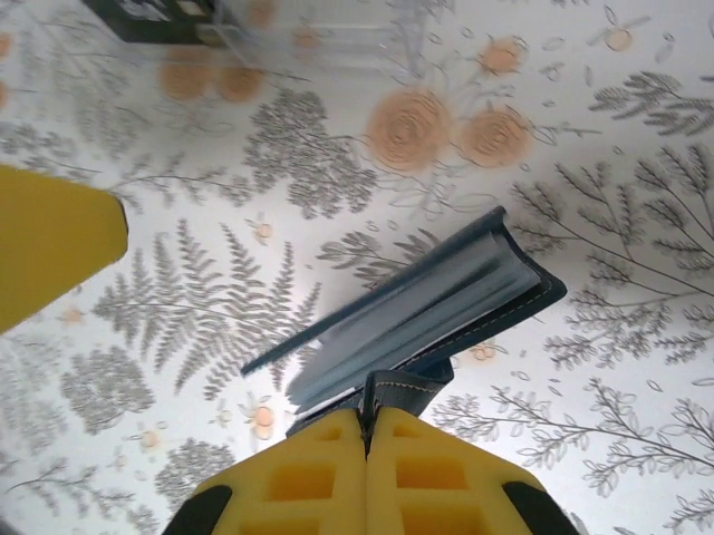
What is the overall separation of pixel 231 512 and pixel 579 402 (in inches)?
6.71

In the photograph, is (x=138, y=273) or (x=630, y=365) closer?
(x=630, y=365)

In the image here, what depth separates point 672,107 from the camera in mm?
178

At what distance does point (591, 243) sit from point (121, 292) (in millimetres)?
263

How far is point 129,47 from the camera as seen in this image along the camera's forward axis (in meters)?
0.28

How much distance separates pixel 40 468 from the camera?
284 millimetres

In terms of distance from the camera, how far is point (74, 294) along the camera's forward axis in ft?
0.93

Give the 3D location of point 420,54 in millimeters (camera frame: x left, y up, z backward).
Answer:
(-30, 106, -214)

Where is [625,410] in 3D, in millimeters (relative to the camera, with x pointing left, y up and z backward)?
(-109, -59, -178)

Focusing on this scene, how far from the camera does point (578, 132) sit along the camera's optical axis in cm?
18.9

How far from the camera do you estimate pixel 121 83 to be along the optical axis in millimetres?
279

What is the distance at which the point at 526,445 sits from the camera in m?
0.19

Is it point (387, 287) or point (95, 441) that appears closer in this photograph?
point (387, 287)

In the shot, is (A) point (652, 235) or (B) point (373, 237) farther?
(B) point (373, 237)

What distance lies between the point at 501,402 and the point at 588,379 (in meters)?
0.04

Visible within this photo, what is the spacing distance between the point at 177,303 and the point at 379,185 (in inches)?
5.40

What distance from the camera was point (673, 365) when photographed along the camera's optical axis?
17.3 centimetres
